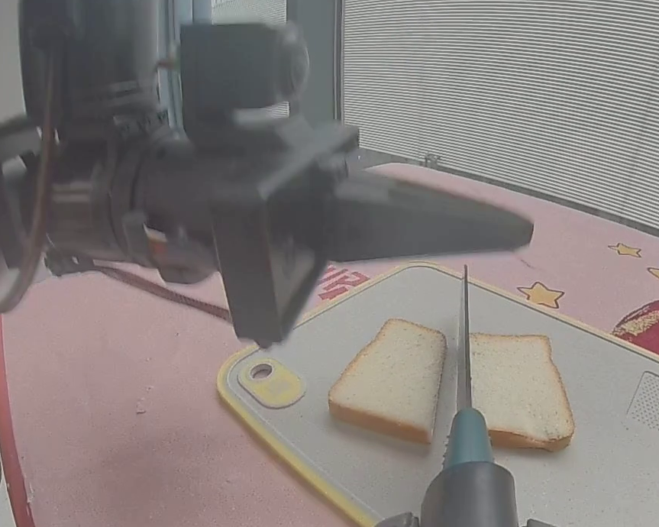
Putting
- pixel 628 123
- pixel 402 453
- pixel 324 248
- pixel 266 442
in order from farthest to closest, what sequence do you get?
1. pixel 628 123
2. pixel 266 442
3. pixel 402 453
4. pixel 324 248

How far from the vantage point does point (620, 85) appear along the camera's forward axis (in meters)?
0.669

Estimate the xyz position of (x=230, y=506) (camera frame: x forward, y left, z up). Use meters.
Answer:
(0.164, 0.050, -0.104)

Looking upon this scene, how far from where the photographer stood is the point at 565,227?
0.404 meters

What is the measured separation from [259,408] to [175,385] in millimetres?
64

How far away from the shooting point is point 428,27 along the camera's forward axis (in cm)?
102.8

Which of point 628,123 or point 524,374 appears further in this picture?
point 628,123

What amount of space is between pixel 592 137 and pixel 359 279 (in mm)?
763

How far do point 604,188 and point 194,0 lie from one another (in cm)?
170.4

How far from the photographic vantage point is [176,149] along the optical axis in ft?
0.470

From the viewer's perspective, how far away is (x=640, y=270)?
0.304 m

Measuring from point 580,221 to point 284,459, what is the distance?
429 mm

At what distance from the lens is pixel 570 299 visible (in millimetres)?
274

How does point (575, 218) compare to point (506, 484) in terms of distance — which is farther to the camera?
point (575, 218)

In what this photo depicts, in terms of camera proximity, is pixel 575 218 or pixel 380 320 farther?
pixel 575 218

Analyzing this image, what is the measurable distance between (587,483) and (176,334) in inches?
10.79

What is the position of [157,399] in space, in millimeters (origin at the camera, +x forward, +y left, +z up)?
(232, 105, -76)

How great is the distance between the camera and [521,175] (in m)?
0.935

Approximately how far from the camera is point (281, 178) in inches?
4.41

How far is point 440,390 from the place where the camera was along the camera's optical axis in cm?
19.7

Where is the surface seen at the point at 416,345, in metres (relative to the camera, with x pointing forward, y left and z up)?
(0.222, -0.048, -0.047)

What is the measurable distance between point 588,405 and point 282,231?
0.181 m

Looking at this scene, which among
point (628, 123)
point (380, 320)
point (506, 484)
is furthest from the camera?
point (628, 123)
